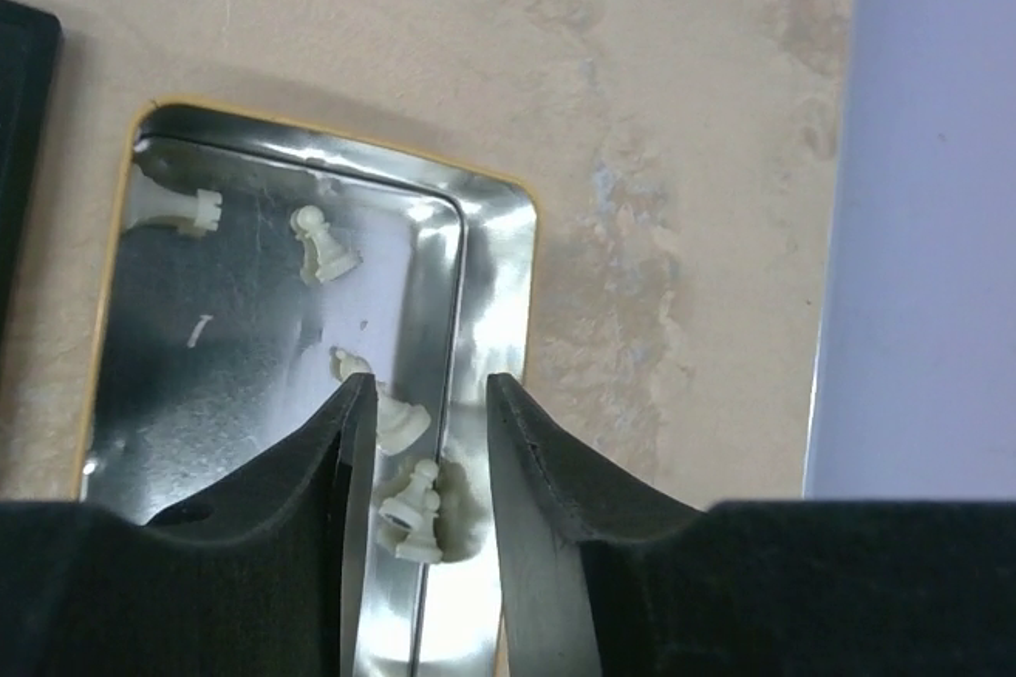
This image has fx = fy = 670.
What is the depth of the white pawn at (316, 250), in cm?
22.3
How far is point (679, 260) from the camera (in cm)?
29.7
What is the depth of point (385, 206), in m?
0.227
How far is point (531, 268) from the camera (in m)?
0.200
